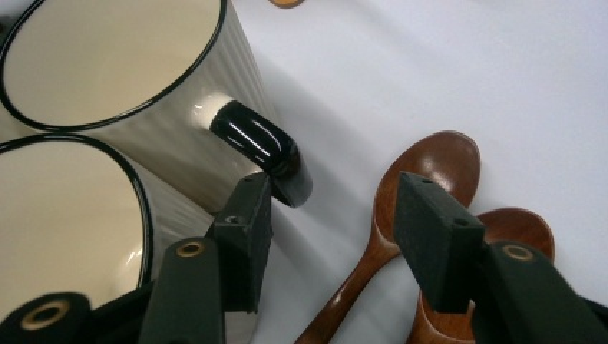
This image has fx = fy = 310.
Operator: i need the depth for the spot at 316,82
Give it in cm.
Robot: 21.0
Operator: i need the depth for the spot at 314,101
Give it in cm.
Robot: 20.4
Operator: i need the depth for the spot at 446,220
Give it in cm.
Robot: 7.0
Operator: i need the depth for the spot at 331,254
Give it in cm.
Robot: 16.3
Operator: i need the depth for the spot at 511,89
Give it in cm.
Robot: 18.5
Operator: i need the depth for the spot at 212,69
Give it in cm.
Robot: 10.2
